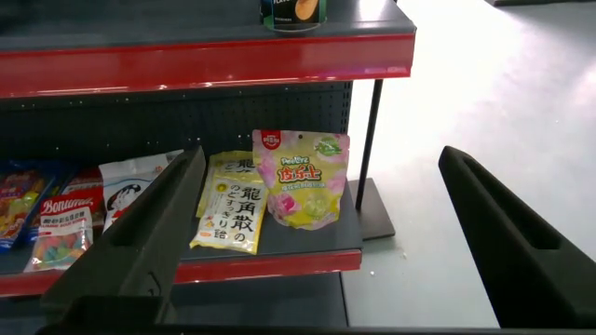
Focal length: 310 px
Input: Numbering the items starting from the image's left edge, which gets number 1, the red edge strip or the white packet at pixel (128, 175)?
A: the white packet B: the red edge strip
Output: A
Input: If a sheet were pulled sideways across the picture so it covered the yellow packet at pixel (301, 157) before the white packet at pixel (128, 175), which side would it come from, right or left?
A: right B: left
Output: A
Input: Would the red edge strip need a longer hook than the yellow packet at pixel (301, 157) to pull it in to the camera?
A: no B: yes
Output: A
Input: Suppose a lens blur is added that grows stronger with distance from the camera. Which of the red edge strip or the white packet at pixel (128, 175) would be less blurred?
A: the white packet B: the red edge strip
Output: B
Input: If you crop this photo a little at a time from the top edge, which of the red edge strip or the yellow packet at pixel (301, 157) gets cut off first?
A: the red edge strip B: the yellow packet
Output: A
